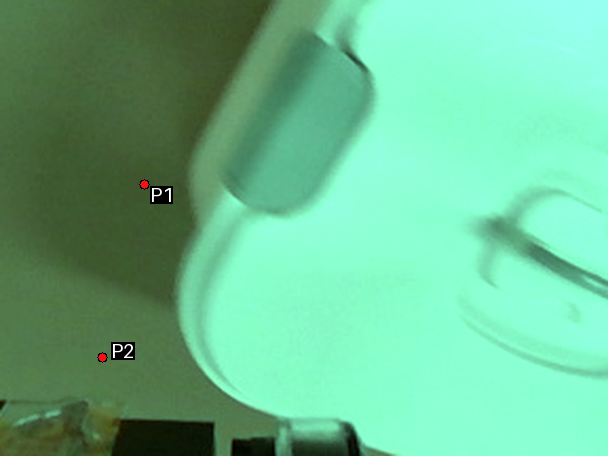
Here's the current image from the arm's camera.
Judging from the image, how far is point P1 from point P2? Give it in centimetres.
about 11.8cm

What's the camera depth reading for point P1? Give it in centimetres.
about 45.6cm

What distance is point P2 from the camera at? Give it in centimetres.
about 49.7cm

